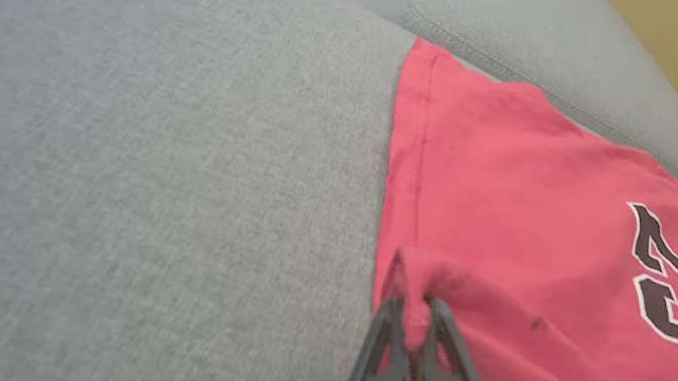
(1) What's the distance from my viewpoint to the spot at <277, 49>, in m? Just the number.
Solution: 0.264
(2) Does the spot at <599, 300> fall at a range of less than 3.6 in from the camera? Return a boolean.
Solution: false
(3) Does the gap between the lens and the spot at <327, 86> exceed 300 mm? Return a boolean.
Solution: false
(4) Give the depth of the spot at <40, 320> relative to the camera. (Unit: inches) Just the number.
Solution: 4.9
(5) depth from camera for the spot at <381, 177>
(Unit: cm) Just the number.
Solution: 21.2
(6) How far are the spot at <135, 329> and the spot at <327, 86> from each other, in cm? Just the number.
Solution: 15.8
